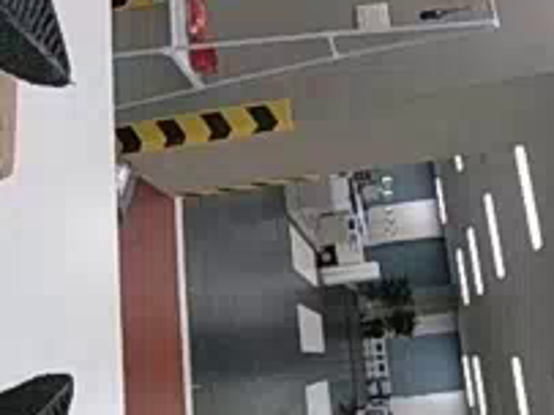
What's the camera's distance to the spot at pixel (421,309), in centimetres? 1368.8 cm
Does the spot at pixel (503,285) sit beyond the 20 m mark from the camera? nope
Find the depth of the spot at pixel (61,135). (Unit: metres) 0.598 m
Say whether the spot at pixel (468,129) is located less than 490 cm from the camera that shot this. yep
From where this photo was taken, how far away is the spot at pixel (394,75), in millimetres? 2261 mm
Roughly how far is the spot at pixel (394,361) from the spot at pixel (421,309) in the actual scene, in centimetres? 136.6 cm
